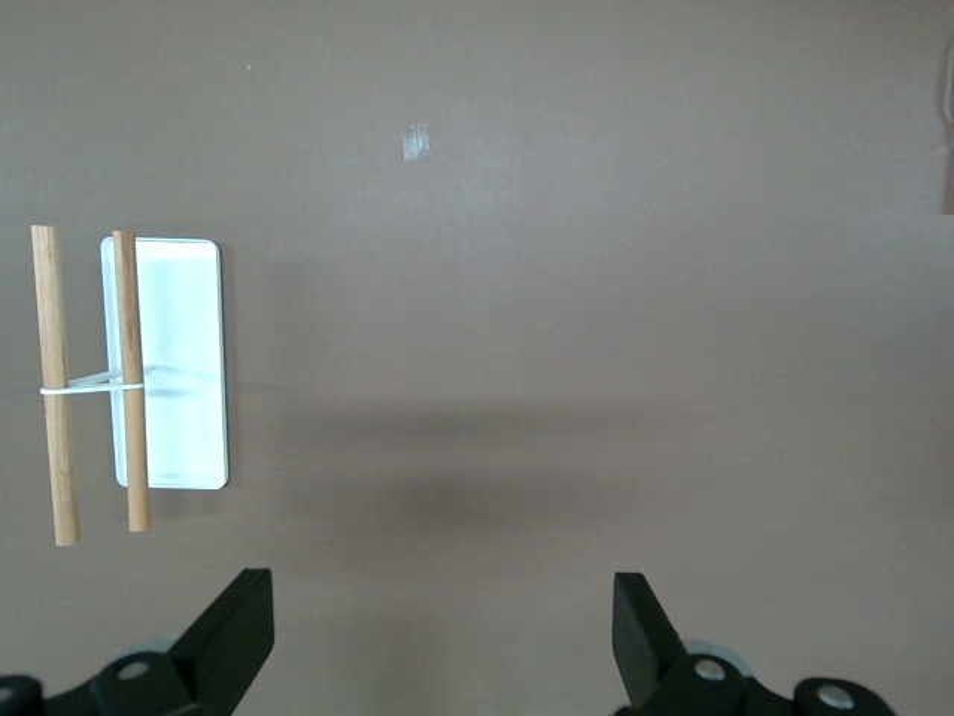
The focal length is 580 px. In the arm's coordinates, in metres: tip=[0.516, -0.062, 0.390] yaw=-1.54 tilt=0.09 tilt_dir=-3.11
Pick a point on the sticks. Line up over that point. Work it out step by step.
Sticks: pixel (54, 328)
Going straight down, the gripper lands at: (470, 355)
Gap right in the image ≈ -0.301 m
Gap up in the image ≈ 0.047 m
Image right, in the arm's axes = (cos(yaw), sin(yaw)) = (cos(-1.54), sin(-1.54)) = (0.031, -1.000)
Image up, in the arm's axes = (-sin(yaw), cos(yaw)) = (1.000, 0.031)
Move = gap right * image right + gap up * image up = -0.301 * (0.031, -1.000) + 0.047 * (1.000, 0.031) = (0.038, 0.302) m
Target = tip + move = (0.516, -0.062) + (0.038, 0.302) = (0.554, 0.240) m
Length of the move = sqrt(0.038^2 + 0.302^2) = 0.304 m
Lined up before the move (within 0.02 m)? 0.304 >= 0.02, so no
